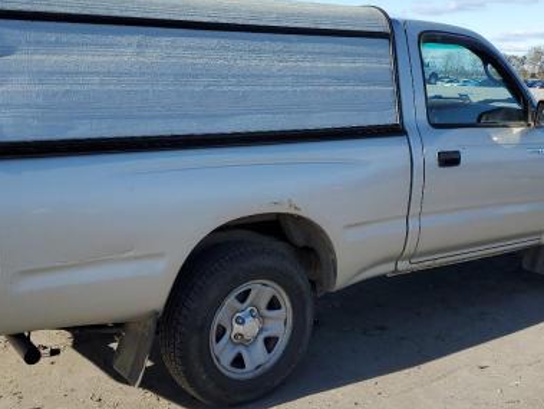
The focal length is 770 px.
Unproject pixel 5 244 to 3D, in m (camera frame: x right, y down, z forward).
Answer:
(-1.04, 0.16, 2.98)

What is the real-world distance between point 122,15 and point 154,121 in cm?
49

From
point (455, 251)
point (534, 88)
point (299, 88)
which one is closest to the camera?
point (299, 88)

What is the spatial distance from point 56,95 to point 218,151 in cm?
78

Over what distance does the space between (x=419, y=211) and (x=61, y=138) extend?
7.17 feet

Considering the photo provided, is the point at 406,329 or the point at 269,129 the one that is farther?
the point at 406,329

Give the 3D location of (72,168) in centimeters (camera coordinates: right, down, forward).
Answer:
(-81, -15, 311)

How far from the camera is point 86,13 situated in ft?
10.8

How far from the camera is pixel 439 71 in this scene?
186 inches

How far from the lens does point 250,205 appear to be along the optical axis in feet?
11.9

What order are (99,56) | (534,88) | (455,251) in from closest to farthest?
(99,56) < (455,251) < (534,88)

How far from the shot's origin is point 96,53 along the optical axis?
130 inches

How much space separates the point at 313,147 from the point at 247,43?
2.03 feet

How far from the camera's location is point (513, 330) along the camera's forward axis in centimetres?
493

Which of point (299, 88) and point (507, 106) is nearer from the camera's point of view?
point (299, 88)

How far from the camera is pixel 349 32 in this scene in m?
4.22

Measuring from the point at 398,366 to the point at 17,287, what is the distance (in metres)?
2.23

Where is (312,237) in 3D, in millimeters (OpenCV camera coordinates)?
(215, 176, 4079)

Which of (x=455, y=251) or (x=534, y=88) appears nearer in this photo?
(x=455, y=251)

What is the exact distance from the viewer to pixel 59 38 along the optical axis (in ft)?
10.5

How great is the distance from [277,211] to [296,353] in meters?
0.77

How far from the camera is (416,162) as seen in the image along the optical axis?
436cm

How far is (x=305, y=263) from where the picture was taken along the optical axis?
169 inches
